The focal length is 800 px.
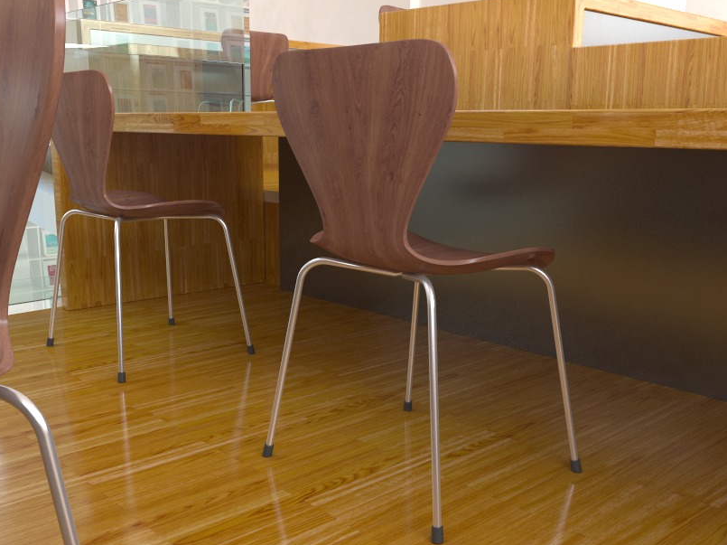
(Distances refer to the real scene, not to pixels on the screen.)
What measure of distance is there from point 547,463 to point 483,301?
0.85 m

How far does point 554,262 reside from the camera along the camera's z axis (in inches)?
80.0

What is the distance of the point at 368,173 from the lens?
3.86 ft

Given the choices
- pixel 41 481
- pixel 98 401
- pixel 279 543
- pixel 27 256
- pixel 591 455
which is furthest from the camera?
pixel 27 256

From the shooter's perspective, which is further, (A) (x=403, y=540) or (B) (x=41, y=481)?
(B) (x=41, y=481)

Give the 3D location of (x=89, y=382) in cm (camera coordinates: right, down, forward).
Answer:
(-62, 25, 182)

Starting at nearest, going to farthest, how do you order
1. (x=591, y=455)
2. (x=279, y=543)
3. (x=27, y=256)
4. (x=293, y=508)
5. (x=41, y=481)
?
(x=279, y=543), (x=293, y=508), (x=41, y=481), (x=591, y=455), (x=27, y=256)

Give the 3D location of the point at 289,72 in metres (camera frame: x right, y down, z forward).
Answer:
(-0.12, -0.31, 1.26)

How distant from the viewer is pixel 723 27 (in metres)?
2.79

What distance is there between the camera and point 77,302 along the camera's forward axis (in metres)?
2.54

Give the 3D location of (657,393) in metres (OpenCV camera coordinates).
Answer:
(0.66, 0.27, 1.79)

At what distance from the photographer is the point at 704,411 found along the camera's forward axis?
1681 millimetres

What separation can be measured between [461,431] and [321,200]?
567 mm

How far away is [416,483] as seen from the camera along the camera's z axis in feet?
4.34

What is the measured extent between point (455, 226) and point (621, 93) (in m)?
0.56

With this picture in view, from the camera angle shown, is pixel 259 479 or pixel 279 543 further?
pixel 259 479

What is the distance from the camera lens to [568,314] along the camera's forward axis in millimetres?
2020

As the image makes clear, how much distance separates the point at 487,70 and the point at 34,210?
4.72 feet

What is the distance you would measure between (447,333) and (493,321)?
0.52 ft

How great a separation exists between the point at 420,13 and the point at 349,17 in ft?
21.4

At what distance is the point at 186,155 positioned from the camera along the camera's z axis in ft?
8.97

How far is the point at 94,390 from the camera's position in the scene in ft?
5.80

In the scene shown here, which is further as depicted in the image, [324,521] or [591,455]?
[591,455]
